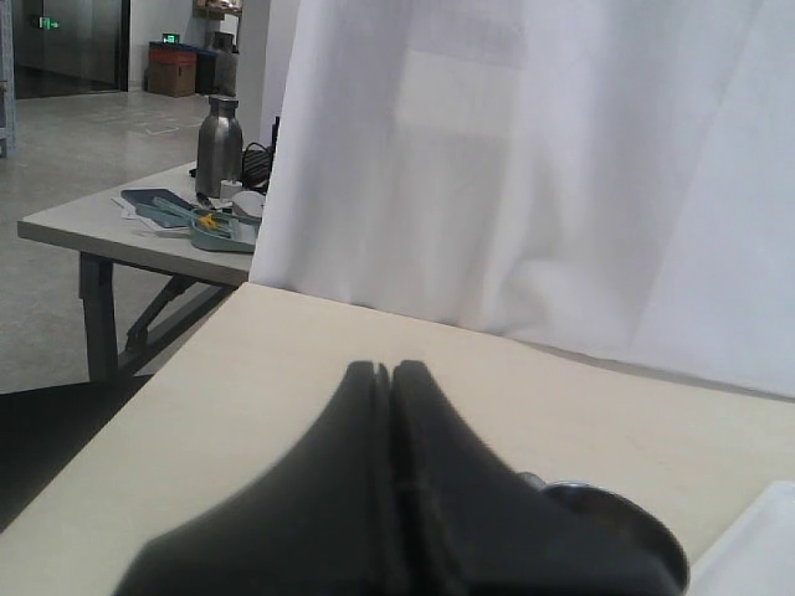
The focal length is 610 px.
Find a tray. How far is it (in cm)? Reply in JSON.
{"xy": [760, 546], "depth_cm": 44.8}
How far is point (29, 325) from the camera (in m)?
1.882
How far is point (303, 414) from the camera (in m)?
0.520
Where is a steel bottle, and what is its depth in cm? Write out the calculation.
Pixel: (218, 147)
Endpoints: (197, 147), (243, 151)
Size in pixels = √((243 − 197)² + (151 − 147)²) = 46 px
Physical size ≈ 8.4 cm
Distance from the camera = focal length × physical size ÷ size in pixels = 610 × 8.4 ÷ 46 = 111.4 cm
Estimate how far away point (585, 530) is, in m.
0.062
